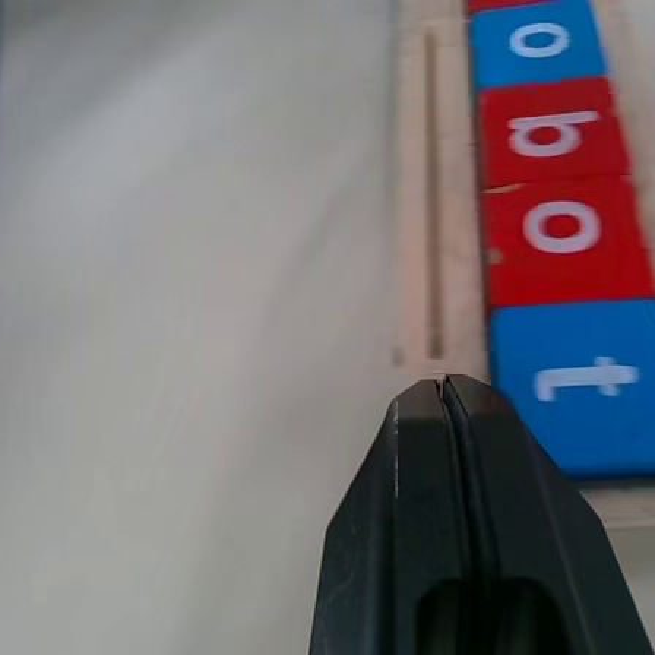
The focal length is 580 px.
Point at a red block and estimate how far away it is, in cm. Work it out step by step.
Position in the image: (543, 132)
Endpoints: (482, 138), (619, 125)
Size in the image = sqrt((619 - 482)^2 + (138 - 125)^2) = 138 px
True size: about 3.1 cm
Distance = focal length * true size / size in the image = 580 * 3.1 / 138 = 13.0 cm
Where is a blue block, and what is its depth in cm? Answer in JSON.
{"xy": [582, 369], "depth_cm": 10.7}
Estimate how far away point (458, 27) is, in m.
0.154
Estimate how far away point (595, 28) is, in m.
0.145
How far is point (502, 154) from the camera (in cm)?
13.2
